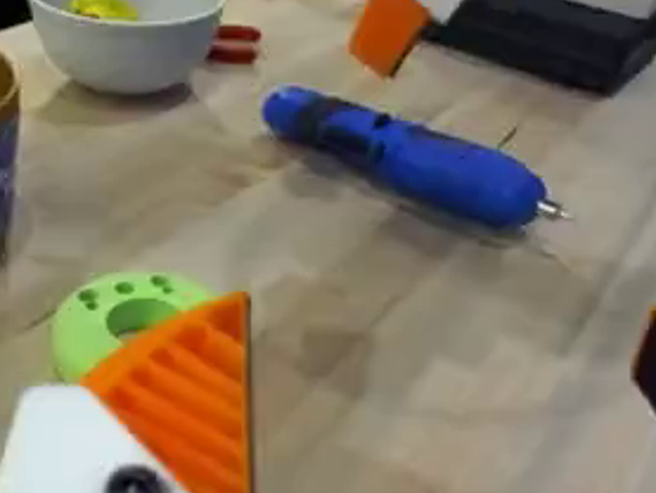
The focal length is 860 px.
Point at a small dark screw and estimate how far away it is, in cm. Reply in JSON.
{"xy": [138, 487], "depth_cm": 13.2}
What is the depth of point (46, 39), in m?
0.63
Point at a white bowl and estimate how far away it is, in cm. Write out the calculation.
Pixel: (143, 55)
Edge pixels: (36, 27), (216, 27)
Size in the image = 216 - 36 = 180 px
Physical size: about 13.1 cm
Depth = focal length * physical size / size in the image = 860 * 13.1 / 180 = 62.6 cm
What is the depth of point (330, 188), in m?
0.58
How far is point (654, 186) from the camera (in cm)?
63.3
